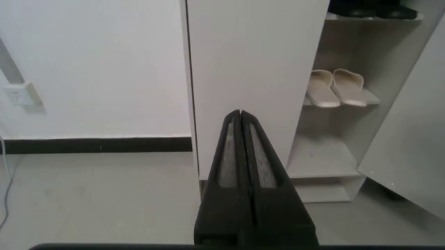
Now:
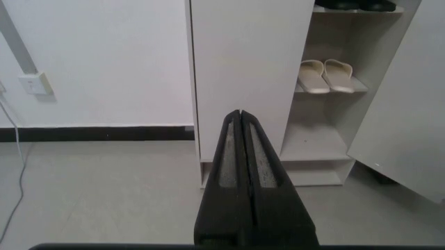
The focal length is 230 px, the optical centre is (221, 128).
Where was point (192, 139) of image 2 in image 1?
[190, 149]
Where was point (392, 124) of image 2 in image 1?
[409, 141]
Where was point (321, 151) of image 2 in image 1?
[329, 166]
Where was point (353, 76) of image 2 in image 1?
[364, 88]
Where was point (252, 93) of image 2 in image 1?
[255, 108]
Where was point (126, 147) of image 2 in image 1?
[121, 160]
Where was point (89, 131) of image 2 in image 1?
[81, 143]
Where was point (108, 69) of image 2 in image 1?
[100, 79]
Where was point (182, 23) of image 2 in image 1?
[179, 30]
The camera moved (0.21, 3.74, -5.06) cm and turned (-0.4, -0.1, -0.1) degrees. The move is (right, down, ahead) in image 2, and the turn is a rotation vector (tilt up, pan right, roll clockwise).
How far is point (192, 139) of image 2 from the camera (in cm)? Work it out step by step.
Match in image 1: (190, 149)
Lens distortion: small
With the camera's turn undone = (190, 149) rotated by (0.4, 0.1, 0.1) degrees = (190, 147)
Parallax in y = 147 − 139 = 8 px, too small to triangulate
Estimated depth ≈ 93.0 cm
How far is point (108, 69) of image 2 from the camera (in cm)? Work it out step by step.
Match in image 1: (100, 79)
Lens distortion: small
With the camera's turn undone = (100, 79) rotated by (0.4, 0.1, 0.1) degrees = (100, 77)
Parallax in x = 100 − 108 = -8 px, too small to triangulate
Estimated depth ≈ 76.0 cm
